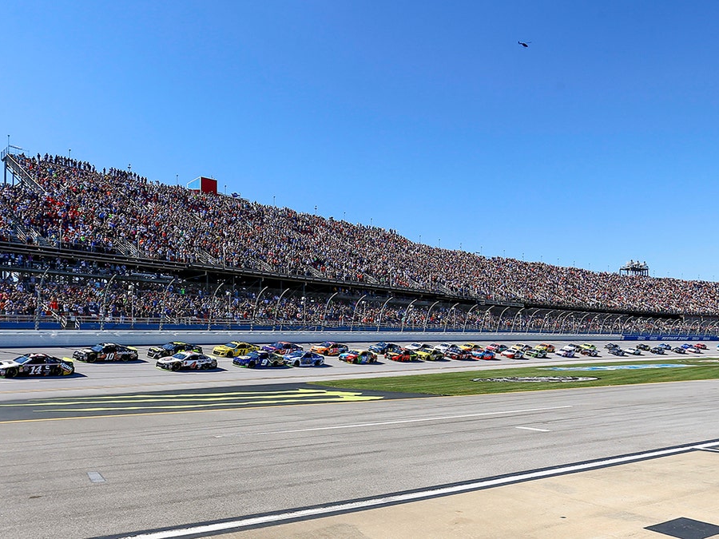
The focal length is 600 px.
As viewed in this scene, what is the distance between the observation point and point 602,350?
71466mm

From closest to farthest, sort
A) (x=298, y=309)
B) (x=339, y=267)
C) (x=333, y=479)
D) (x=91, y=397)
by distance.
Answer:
(x=333, y=479) < (x=91, y=397) < (x=298, y=309) < (x=339, y=267)

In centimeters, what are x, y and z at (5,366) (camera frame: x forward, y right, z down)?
(2634, -1622, 448)

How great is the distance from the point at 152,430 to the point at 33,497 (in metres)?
6.22

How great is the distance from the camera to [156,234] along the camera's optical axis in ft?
180

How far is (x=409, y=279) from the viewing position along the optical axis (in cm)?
7564

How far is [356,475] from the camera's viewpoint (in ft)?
39.5

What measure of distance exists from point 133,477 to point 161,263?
41.6m

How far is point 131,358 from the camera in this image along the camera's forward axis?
116 ft

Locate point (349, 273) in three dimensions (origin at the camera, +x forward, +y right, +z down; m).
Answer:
(68.13, -1.19, 0.47)

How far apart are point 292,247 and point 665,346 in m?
47.8

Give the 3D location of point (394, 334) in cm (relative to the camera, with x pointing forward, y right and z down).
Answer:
(5957, 340, 644)

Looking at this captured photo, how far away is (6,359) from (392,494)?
26558mm

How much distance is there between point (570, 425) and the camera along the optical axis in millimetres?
19614

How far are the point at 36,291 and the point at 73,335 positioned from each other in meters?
4.49

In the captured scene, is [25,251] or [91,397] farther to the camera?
[25,251]

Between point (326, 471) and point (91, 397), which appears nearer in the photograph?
point (326, 471)

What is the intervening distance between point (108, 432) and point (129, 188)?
51996 mm

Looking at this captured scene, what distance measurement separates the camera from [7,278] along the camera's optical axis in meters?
39.9

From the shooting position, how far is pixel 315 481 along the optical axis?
11.4 meters

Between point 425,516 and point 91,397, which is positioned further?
point 91,397

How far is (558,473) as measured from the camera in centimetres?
1289

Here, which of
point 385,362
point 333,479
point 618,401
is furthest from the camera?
point 385,362
